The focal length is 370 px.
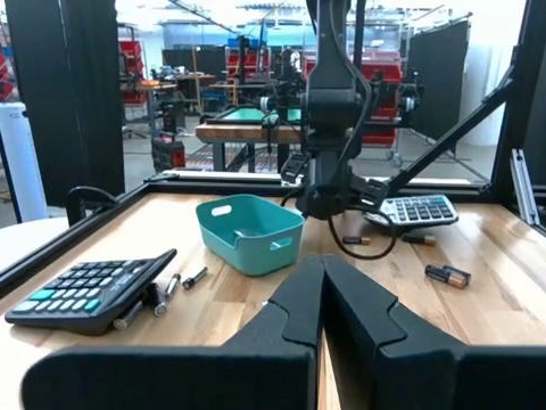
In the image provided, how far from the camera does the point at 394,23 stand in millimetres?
4396

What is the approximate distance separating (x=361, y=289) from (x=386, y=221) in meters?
0.53

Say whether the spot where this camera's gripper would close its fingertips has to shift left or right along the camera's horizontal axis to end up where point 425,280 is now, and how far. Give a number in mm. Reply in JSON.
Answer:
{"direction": "right", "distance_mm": 176}

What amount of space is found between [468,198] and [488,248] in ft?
0.73

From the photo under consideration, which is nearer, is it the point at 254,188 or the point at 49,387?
the point at 49,387

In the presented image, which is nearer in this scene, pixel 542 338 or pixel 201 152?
pixel 542 338

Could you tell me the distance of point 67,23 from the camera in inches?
97.31

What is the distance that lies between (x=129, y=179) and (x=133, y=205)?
2.88 meters

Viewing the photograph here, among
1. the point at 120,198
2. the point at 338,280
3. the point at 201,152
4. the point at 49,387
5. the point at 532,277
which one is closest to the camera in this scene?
the point at 49,387

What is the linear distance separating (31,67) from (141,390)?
3.09 m

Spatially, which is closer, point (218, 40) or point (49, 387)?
point (49, 387)

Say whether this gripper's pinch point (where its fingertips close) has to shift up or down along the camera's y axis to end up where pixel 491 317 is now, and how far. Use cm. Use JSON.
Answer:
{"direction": "down", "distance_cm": 10.0}

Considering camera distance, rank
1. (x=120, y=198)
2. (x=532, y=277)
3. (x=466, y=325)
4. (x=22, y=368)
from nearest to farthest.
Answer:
(x=22, y=368) → (x=466, y=325) → (x=532, y=277) → (x=120, y=198)

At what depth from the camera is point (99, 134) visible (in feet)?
9.33

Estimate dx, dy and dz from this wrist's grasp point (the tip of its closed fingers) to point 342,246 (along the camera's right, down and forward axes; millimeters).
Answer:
(88, 41, 429)

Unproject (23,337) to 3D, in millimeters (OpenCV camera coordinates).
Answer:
(-241, 128, 364)

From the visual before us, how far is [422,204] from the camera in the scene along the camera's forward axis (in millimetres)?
623

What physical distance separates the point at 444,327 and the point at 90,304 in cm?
35.4

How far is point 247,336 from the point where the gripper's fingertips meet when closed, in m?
0.05

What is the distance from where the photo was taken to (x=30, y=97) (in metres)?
2.57

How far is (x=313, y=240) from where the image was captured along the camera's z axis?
56.5 centimetres

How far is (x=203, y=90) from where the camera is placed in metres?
4.77

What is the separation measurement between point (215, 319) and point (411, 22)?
504.1 cm

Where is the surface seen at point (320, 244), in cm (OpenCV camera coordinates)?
(7.2, 5.9, 55.6)

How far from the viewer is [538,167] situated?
287.9 cm

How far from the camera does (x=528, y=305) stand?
0.39 metres

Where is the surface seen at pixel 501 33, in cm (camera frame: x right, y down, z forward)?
(274.9, -206.5, 428.0)
